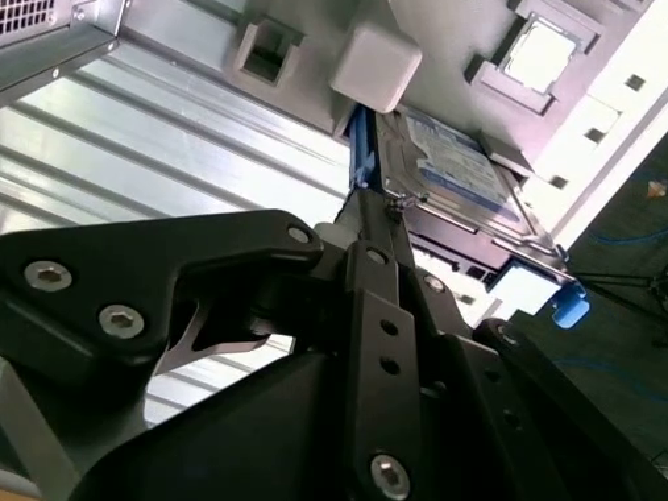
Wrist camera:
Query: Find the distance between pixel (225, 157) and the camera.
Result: 14.8 in
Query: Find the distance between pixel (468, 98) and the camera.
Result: 13.3 in
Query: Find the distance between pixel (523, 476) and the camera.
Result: 2.8 in
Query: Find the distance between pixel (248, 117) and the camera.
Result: 14.1 in
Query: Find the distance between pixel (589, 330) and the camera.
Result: 57.7 in
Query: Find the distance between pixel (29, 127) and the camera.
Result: 14.4 in
